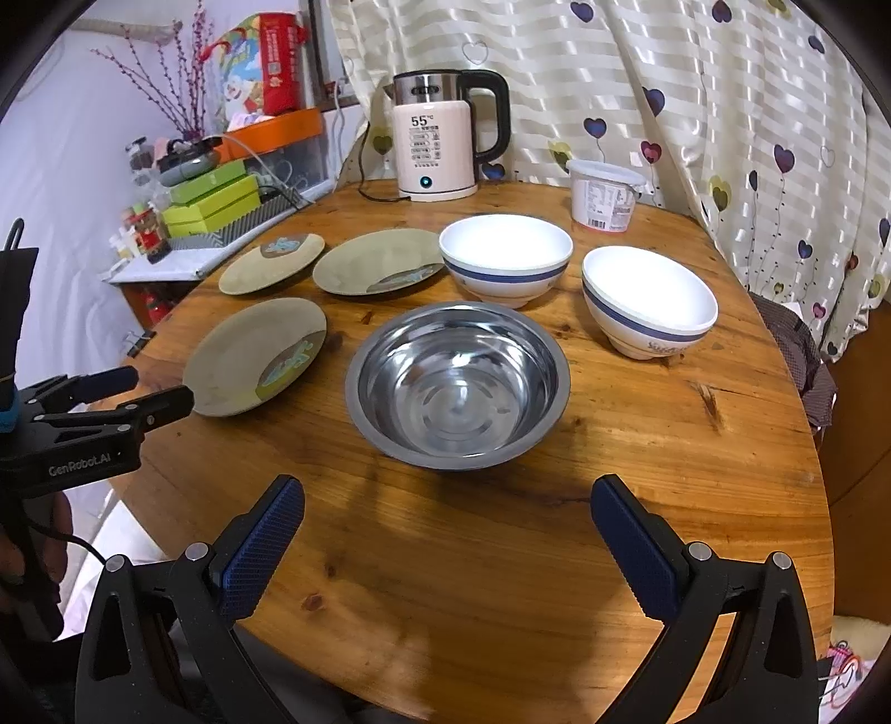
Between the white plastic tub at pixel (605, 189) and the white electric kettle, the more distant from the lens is the white electric kettle.
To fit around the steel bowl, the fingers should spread 126 mm.
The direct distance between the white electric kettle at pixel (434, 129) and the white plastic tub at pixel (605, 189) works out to 276 mm.
